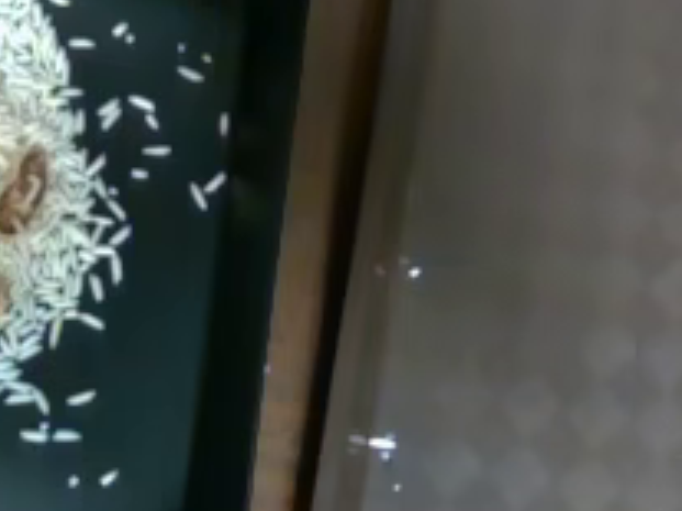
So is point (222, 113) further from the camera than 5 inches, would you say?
Yes.
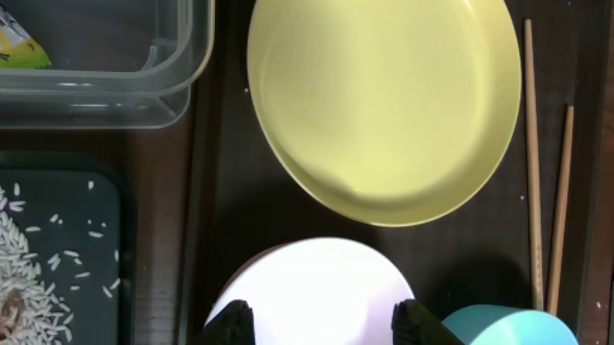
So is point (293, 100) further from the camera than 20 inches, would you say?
No.
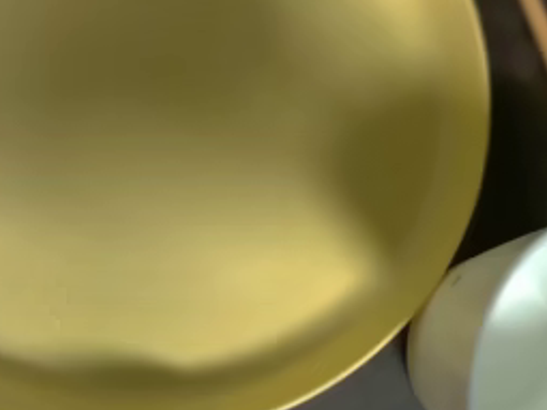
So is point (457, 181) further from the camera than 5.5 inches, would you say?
Yes.
